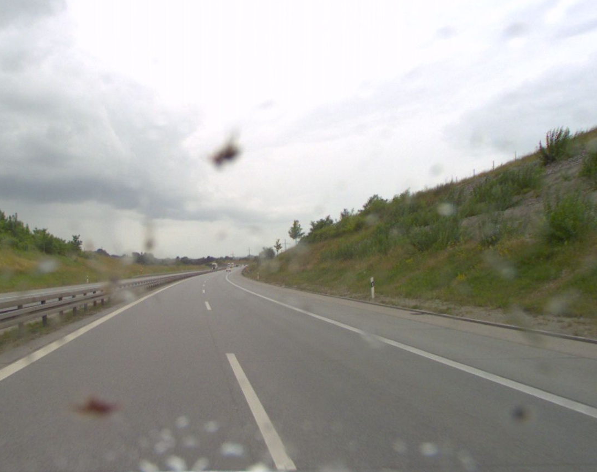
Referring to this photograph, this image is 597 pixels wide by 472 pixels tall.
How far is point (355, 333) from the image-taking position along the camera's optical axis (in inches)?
532

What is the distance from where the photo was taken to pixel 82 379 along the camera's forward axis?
7.12m

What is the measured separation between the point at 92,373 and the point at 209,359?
2.19m

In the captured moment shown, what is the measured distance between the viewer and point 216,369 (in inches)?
319

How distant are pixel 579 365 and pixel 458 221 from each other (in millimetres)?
27298

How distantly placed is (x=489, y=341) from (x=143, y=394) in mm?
8418

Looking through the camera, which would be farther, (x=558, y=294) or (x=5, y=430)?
(x=558, y=294)

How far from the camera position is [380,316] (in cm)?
1854

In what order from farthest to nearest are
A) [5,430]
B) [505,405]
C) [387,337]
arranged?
[387,337]
[505,405]
[5,430]

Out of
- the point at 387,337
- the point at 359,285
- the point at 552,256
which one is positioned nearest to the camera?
the point at 387,337

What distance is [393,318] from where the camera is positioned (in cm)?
1785

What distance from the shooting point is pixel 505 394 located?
7013mm

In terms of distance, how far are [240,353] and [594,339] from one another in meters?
7.62

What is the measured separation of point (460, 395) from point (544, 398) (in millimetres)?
934

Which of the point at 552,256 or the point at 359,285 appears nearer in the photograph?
the point at 552,256

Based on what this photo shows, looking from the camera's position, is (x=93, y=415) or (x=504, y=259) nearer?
(x=93, y=415)

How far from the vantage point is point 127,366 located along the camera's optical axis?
26.7 feet

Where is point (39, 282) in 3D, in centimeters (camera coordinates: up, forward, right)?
(-548, 6001, -3164)

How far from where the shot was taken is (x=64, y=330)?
43.3ft

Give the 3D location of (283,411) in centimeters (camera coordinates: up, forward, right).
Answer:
(-188, 578, -21)

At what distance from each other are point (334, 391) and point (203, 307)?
15.8 meters

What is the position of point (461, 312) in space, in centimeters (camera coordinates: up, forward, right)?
(-250, 1861, 500)

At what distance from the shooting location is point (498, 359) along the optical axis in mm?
9750
